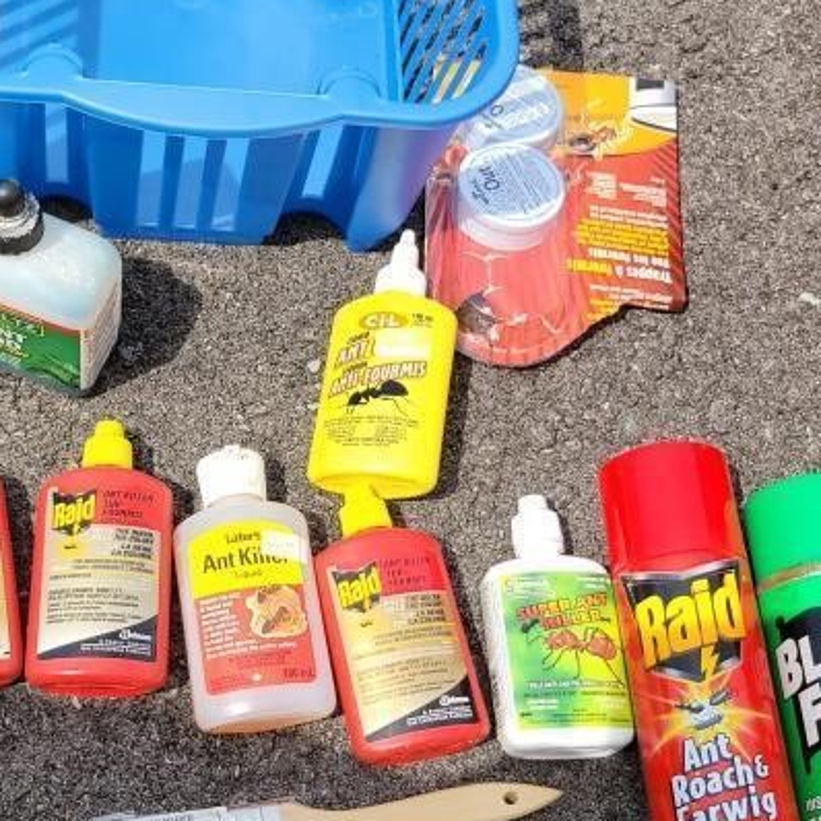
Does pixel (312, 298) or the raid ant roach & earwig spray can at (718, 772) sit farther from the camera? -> I think pixel (312, 298).
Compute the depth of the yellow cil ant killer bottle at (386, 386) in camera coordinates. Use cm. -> Roughly 98.9 cm from the viewpoint.
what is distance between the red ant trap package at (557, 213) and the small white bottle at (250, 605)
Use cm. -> Around 24.0 cm, point to point.
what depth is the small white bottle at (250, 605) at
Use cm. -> It's about 93.8 cm away.
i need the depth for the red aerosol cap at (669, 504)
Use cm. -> About 93.8 cm from the camera.
